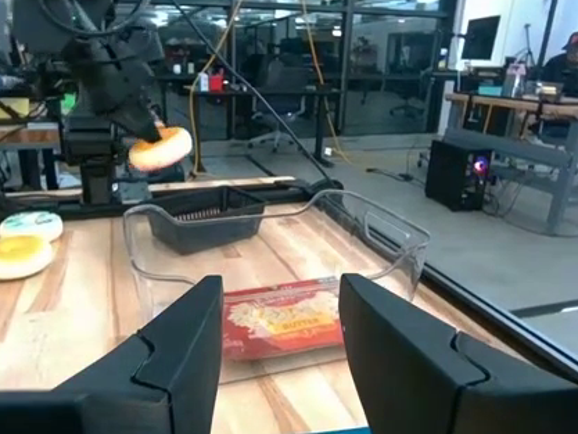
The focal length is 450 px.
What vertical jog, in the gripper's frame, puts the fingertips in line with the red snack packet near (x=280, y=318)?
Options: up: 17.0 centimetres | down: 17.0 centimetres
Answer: down: 17.0 centimetres
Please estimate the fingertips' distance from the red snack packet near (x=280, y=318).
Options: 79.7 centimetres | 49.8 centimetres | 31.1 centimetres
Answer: 31.1 centimetres
